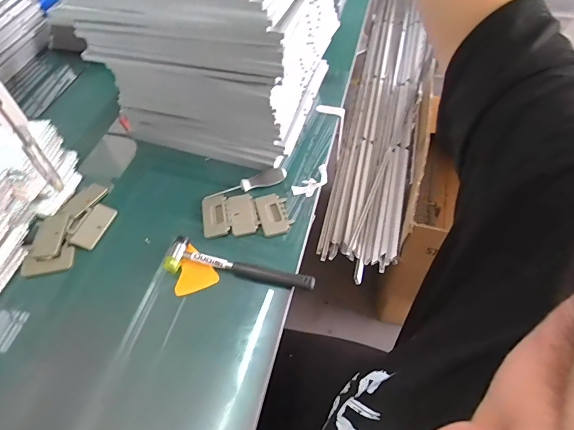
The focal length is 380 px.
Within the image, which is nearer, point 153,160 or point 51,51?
point 153,160

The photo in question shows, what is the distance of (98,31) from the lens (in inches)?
22.15

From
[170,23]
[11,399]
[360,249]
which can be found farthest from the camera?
[360,249]

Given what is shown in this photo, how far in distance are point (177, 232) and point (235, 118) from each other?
40.4 cm

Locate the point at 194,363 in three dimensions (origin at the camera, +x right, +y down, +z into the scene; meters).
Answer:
(-0.176, 0.280, 0.707)

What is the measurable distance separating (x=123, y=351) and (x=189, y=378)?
13.0cm

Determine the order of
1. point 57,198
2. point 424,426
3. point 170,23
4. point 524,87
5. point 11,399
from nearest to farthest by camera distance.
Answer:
point 424,426 → point 524,87 → point 170,23 → point 11,399 → point 57,198

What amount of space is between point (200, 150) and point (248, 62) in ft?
0.904

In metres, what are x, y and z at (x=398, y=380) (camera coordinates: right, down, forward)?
(0.081, 0.120, 0.278)

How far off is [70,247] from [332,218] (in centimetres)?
53.4

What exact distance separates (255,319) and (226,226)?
0.199 meters

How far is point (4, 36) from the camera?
0.938 meters

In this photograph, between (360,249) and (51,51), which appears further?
(51,51)

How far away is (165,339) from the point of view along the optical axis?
707 mm

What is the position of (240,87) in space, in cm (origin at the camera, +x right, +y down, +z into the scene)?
(-7.1, -19.6, 57.5)

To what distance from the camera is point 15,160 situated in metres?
0.622

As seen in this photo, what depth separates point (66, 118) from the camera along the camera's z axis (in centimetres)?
96.1

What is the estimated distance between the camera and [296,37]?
0.595 meters

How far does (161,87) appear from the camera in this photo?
64.7cm

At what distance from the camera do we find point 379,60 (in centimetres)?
118.8

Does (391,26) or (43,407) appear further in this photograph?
(391,26)

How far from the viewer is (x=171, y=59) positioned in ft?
1.888

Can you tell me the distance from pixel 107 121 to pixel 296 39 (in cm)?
57.7
